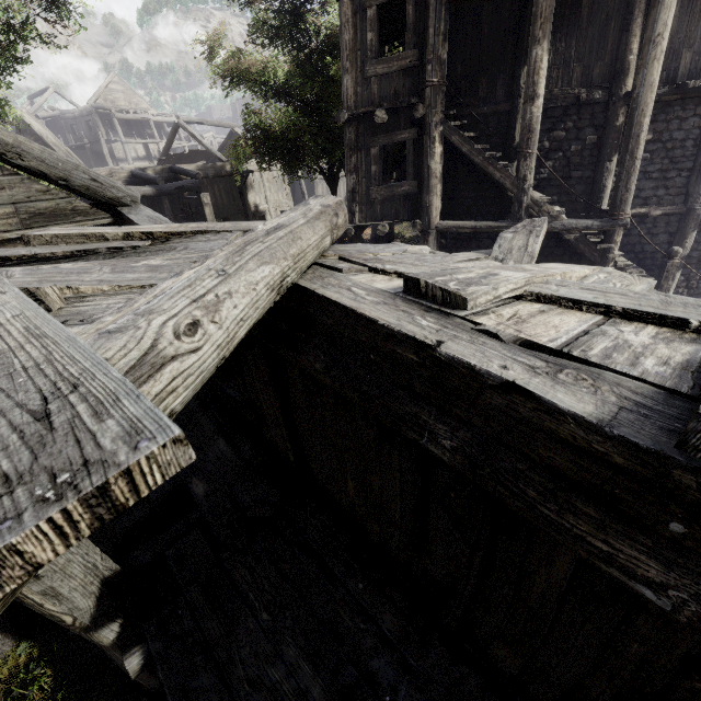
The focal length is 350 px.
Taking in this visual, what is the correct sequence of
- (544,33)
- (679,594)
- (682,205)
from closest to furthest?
(679,594), (544,33), (682,205)

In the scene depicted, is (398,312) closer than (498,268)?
Yes

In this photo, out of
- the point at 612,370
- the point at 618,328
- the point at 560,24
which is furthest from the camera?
the point at 560,24

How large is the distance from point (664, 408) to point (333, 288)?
182 centimetres

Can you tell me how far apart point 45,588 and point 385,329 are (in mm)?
3465

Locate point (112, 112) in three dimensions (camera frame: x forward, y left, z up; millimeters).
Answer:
(33906, 23046, 23046)

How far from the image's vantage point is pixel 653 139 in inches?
381

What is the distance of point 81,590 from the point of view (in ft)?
10.2

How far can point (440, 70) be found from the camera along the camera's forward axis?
830 cm

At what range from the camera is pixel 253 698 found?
290 cm

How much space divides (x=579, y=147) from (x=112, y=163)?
130 feet

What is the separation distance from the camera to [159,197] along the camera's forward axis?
18.7m

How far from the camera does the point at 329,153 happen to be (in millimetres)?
15266

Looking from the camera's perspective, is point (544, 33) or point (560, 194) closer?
point (544, 33)

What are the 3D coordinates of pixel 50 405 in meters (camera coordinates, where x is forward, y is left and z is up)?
(0.84, 0.71, -0.13)

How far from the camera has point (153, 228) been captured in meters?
3.32

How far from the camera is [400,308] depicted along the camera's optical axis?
2.15 metres

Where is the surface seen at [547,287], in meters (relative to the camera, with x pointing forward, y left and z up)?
(2.48, -1.39, 0.45)

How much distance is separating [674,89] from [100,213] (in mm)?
13619

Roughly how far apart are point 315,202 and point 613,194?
9245mm

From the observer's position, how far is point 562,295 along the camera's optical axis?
2334 millimetres

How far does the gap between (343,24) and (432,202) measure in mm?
4641

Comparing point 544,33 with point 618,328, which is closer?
point 618,328
